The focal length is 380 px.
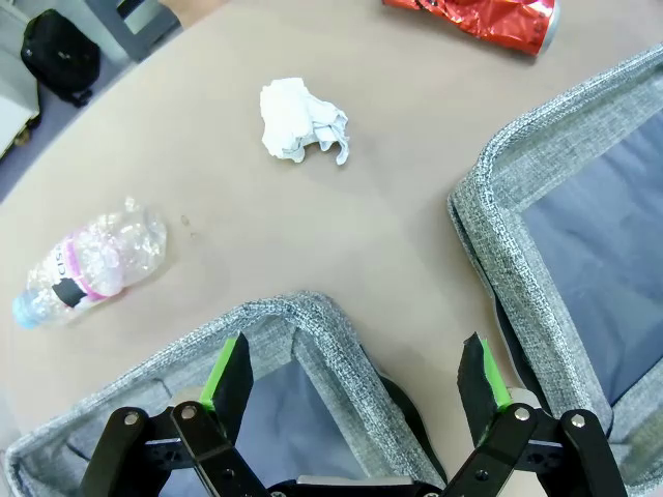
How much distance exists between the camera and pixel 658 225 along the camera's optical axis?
0.673 feet

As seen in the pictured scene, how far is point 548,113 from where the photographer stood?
0.15 meters

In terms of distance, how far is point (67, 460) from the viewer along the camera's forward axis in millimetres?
229

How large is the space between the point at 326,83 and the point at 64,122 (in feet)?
5.97

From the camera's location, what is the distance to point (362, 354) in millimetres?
200

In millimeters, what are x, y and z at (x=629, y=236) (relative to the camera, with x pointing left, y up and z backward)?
(-207, 12, -209)

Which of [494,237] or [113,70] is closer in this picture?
[494,237]

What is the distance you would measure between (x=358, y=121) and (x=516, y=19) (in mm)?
138

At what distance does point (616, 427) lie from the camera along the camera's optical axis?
0.614ft

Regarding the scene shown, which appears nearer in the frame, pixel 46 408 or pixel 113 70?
pixel 46 408

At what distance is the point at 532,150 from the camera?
0.724 ft

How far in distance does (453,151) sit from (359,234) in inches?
3.32

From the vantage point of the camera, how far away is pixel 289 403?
0.23 meters

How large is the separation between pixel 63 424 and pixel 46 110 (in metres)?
2.04

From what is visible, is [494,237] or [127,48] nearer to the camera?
[494,237]

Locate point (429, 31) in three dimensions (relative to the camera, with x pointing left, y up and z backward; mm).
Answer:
(-72, 171, -250)

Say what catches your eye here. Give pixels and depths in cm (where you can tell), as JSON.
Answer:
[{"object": "crushed red can", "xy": [477, 16], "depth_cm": 21.4}, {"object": "crumpled white paper", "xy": [301, 121], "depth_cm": 21.5}, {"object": "clear plastic bottle", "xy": [94, 260]}]

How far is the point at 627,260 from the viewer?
0.682 feet
